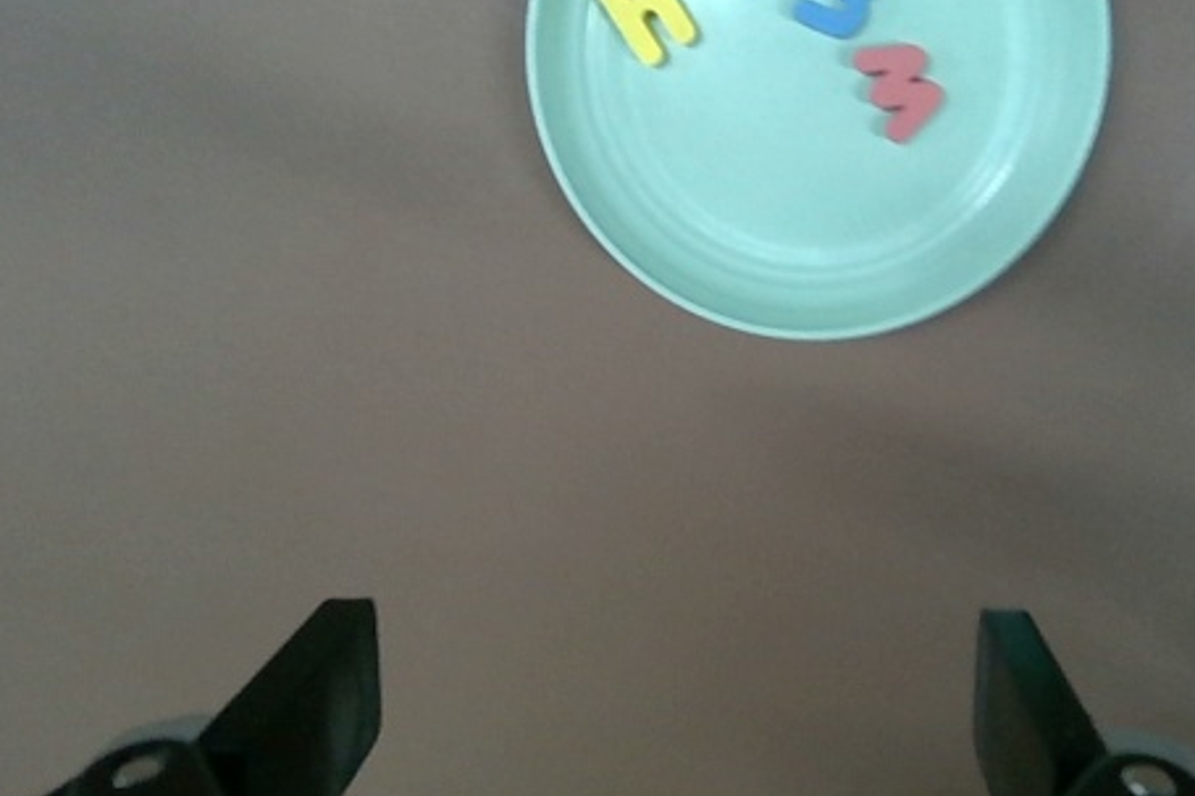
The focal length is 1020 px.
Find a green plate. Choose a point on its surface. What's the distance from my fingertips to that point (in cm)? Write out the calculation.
Where the fingertips would meet: pixel (679, 658), depth: about 16.4 cm
Green plate: pixel (762, 195), depth: about 38.1 cm
Forward = object depth - fingertip depth = 38.1 - 16.4 = 21.7 cm
Right of the fingertips: about 1.8 cm
Down from the fingertips: about -9.1 cm
Straight-line distance = sqrt(forward^2 + right^2 + down^2) = sqrt(21.7^2 + 1.8^2 + (-9.1)^2) = 23.6 cm
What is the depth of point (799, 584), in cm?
42.3
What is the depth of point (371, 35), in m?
0.385
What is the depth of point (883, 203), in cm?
37.7
